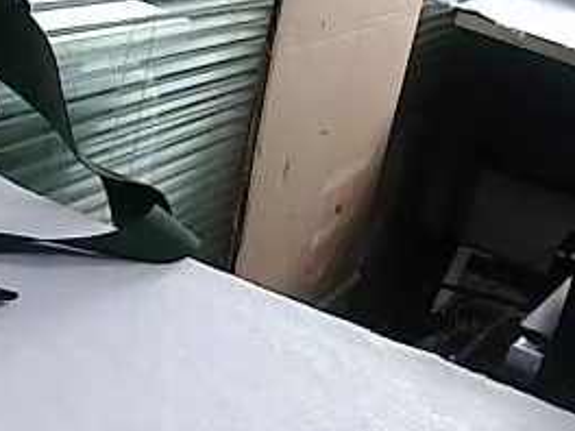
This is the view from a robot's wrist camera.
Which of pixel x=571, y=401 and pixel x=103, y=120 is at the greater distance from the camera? pixel x=103, y=120
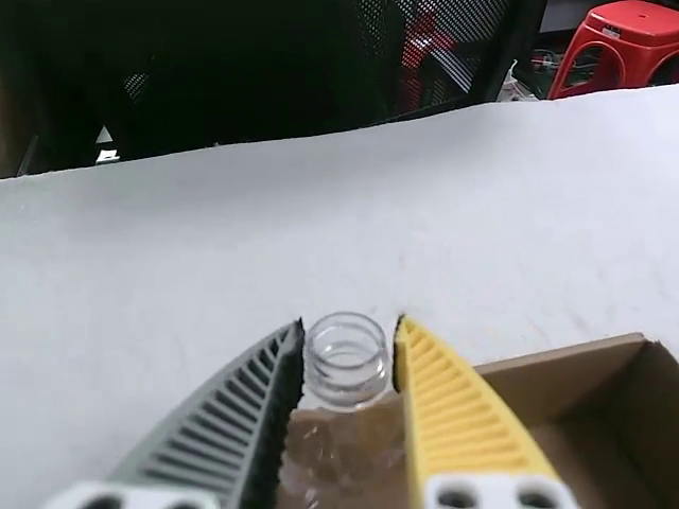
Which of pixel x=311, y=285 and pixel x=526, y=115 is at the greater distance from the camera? pixel x=526, y=115
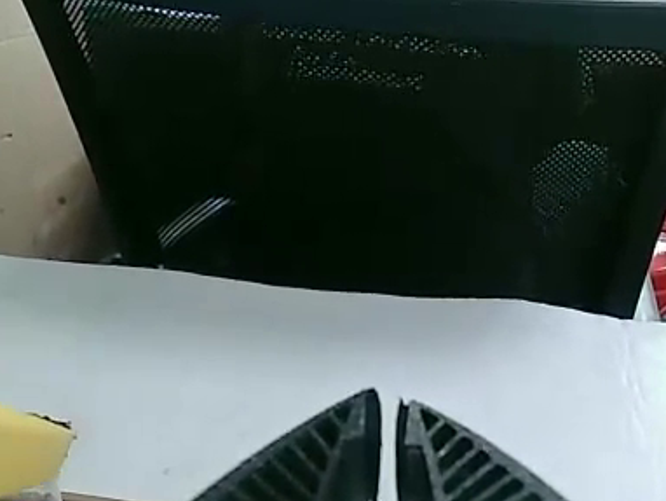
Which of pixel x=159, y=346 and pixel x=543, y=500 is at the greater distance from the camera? pixel x=159, y=346
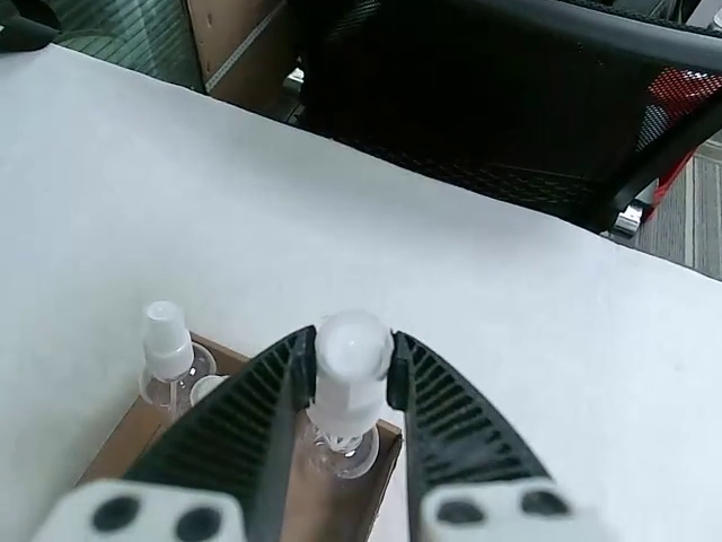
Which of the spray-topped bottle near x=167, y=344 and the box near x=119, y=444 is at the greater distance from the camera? the box
